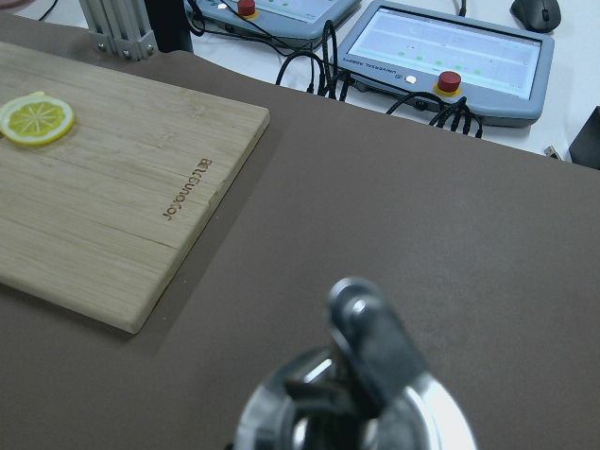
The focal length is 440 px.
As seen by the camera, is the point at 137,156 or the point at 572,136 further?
the point at 572,136

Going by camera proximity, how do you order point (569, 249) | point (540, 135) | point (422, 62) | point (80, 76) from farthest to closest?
point (422, 62) → point (540, 135) → point (80, 76) → point (569, 249)

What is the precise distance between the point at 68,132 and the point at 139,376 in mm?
237

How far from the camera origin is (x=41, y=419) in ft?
0.868

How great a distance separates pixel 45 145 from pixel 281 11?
45.9 cm

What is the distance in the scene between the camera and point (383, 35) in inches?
26.39

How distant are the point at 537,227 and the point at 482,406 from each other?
162 mm

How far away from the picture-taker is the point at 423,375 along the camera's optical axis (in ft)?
0.882

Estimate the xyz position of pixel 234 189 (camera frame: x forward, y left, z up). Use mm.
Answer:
(377, 56, 31)

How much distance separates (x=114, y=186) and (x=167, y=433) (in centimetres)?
19.6

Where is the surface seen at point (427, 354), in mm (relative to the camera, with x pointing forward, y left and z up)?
(292, -85, -87)

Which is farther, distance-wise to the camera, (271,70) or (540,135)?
(271,70)

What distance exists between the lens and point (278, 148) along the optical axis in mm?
407

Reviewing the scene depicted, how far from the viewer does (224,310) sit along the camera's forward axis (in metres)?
0.309

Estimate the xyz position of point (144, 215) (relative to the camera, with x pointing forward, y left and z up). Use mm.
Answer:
(338, 120, 8)

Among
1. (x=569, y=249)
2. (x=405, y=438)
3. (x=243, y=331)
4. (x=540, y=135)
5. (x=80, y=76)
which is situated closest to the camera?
(x=405, y=438)

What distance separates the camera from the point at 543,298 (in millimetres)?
319

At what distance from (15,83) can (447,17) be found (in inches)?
24.19

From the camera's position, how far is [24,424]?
26.2 centimetres

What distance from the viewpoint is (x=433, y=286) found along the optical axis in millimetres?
323

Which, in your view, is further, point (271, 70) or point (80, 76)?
point (271, 70)

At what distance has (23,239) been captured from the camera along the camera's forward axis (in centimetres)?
32.4

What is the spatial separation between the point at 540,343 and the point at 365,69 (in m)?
0.438
